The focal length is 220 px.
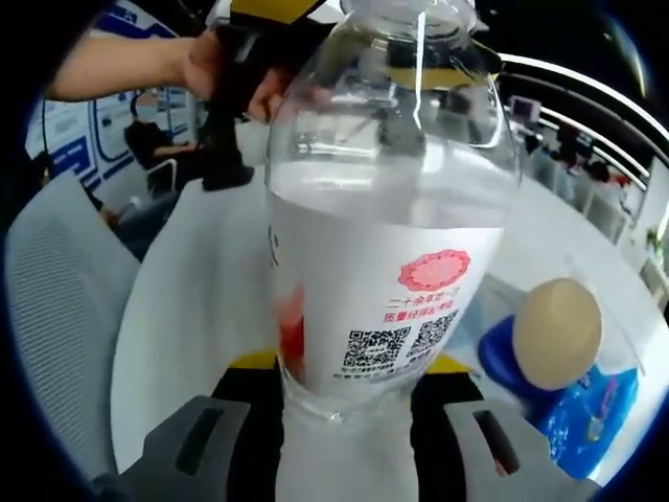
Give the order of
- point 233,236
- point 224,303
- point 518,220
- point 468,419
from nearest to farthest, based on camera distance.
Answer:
point 468,419
point 224,303
point 233,236
point 518,220

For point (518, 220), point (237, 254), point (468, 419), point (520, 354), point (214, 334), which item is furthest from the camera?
point (518, 220)

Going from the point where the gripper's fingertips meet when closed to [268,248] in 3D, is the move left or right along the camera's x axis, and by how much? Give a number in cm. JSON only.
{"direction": "left", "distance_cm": 8.8}

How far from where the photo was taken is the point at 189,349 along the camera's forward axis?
118 mm

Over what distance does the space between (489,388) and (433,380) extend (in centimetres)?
7.5

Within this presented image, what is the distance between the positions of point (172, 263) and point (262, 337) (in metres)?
0.14

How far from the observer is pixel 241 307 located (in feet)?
0.50

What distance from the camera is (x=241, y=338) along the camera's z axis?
13.3 cm

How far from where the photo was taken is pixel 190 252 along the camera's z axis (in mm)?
197

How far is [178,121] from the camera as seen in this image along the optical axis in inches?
87.68

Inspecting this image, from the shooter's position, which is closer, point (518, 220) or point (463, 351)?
point (463, 351)

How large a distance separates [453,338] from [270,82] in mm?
211

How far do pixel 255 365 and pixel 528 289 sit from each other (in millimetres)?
258

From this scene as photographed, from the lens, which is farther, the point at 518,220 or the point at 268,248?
the point at 518,220

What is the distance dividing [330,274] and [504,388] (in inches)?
5.95

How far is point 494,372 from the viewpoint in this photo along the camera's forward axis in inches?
4.23

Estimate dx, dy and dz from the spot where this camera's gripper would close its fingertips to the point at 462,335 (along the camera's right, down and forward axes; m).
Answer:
(0.073, 0.002, 0.008)

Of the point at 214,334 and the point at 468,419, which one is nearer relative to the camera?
the point at 468,419

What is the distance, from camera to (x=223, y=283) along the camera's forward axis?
17.0cm

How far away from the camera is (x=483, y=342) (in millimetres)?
127

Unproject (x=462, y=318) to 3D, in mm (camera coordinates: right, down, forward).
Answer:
(88, 48, 146)

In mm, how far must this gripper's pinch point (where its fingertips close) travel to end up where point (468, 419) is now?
87

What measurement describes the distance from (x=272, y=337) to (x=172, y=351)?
0.08 metres

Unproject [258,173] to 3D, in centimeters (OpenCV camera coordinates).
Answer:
(-16.7, -15.8, 38.4)

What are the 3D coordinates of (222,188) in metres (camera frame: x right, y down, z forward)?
(-0.208, -0.112, 0.322)

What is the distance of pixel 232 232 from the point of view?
227mm

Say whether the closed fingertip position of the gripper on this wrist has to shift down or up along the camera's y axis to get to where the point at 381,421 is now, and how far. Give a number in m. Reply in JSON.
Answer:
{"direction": "down", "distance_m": 0.038}
